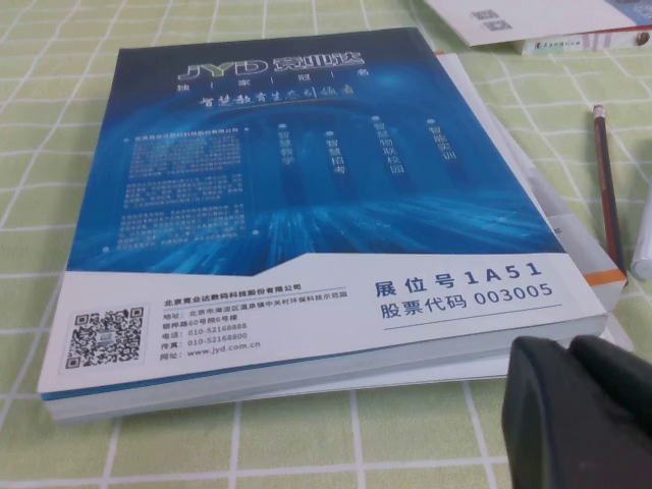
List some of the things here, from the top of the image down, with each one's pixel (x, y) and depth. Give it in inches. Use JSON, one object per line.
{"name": "white book", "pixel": [634, 37], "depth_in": 20.1}
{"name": "blue and white book", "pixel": [257, 217], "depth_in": 11.4}
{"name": "dark pencil", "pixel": [613, 239], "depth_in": 12.7}
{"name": "white cylindrical object", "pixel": [642, 259], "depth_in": 12.0}

